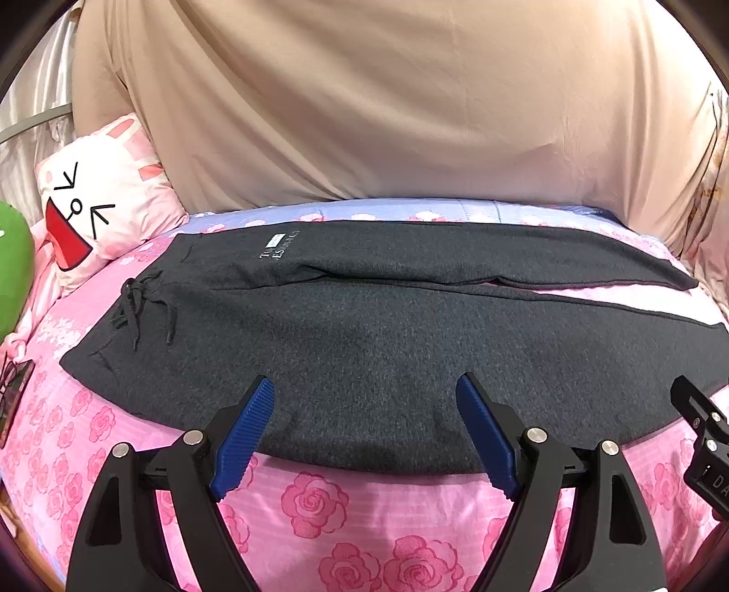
Query: How far into the scene is pixel 354,309, counting from the camera? Answer in inches. A rough figure will do. Digits only.
Result: 9
Query: How far into the scene is pixel 566,413, counting from the camera? Answer in inches. A rough figure will do. Digits only.
Result: 5
Query: How far into the scene is pixel 172,352, counting from the camera? Answer in inches. A rough figure will do. Digits only.
Result: 8
Query: How far into the scene is pixel 284,224, counting from the camera? Answer in inches. A rough figure will do. Digits only.
Result: 16
Query: How far into the scene is pixel 141,400, counting from the camera? Answer in inches. A rough figure will do. Digits only.
Result: 6
